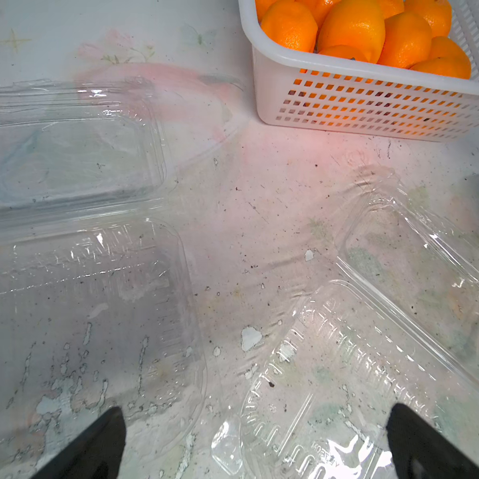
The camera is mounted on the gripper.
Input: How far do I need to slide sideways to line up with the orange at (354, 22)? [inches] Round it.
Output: right 4 in
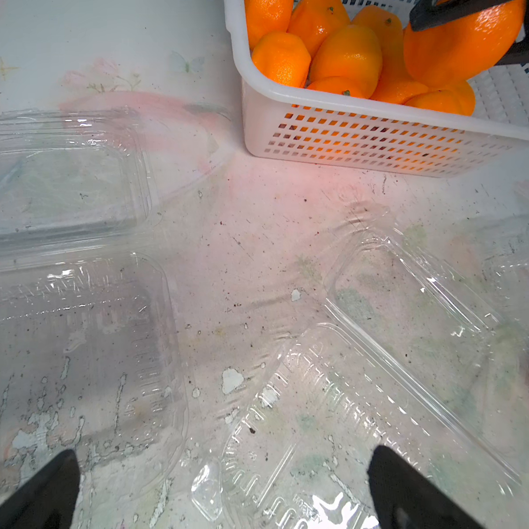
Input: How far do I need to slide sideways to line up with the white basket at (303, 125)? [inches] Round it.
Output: right 3 in
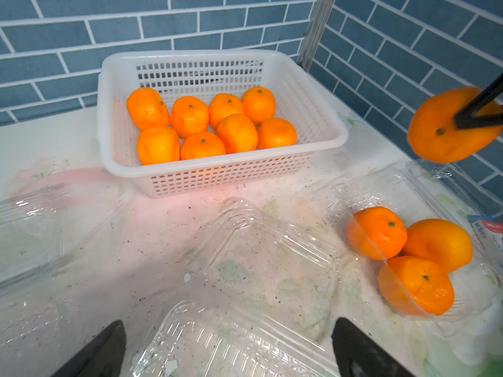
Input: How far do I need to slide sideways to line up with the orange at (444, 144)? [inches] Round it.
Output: right 9 in
